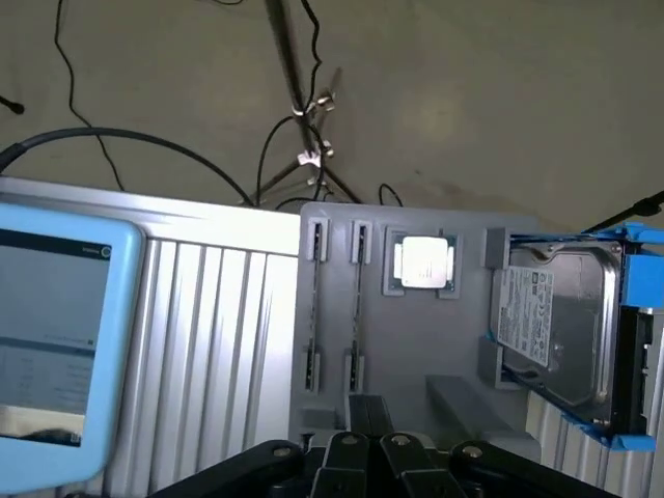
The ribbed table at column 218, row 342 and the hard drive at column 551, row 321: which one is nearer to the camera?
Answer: The hard drive is nearer the lens.
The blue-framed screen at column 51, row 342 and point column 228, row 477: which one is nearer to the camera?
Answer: Point column 228, row 477 is nearer the lens.
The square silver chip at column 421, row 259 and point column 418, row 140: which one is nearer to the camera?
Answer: The square silver chip at column 421, row 259 is nearer the lens.
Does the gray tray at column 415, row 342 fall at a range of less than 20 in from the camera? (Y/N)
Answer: Y
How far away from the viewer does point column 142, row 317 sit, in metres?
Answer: About 0.356 m from the camera.
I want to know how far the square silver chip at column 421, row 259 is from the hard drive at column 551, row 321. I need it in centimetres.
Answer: That's roughly 11.2 cm.
